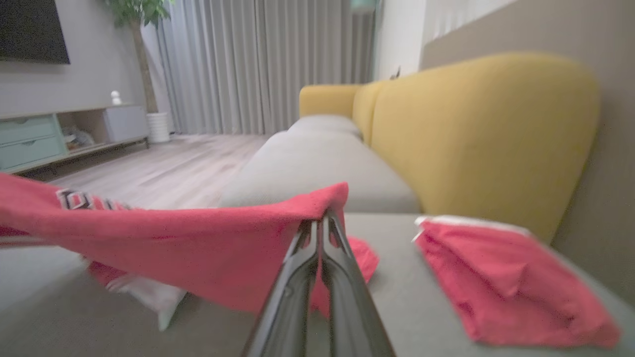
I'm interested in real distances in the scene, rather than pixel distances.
| distance between pixel <540, 159> and pixel <350, 48> | 3.31 m |
| greater camera distance (pixel <408, 318>, pixel <350, 48>) | Pixel <350, 48> |
| depth order pixel <540, 159> vs pixel <587, 340> - farther | Pixel <540, 159> |
| line length pixel <587, 340> to pixel <408, 318> | 0.16 m |
| pixel <361, 74>/pixel <144, 153> closer to camera | Pixel <144, 153> |
| pixel <430, 38> range from camera | 1.52 m |
| pixel <361, 74> distance from pixel <144, 153> | 2.84 m |
